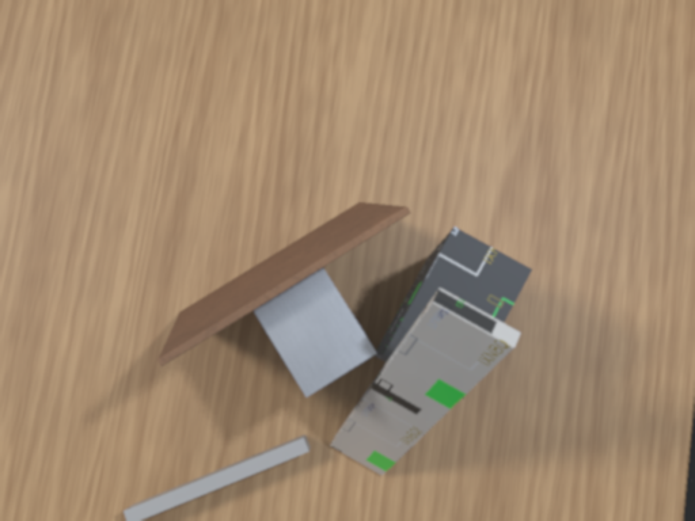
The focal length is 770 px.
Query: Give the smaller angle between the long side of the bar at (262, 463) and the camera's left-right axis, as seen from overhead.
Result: about 22 deg
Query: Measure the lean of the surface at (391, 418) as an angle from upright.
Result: about 26 deg
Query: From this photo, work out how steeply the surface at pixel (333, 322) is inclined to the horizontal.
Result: about 0 deg
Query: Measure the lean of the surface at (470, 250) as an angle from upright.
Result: about 90 deg
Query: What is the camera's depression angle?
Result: about 83 deg
